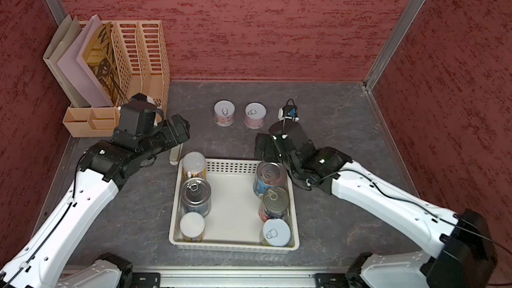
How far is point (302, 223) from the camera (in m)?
0.866
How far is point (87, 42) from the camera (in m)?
0.935
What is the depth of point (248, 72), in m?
1.242
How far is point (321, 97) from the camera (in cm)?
118.8
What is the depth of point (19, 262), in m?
0.399
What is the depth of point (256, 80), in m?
1.261
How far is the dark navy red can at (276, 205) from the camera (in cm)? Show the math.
Real size ≈ 8.1 cm
Edge pixels: (261, 205), (290, 205)
Size in the image = 290 − 261 = 29 px
Focal length ≈ 290 px
Distance from the camera = focal length × real size / size in the image = 290 × 8.1 / 29 = 81.0 cm
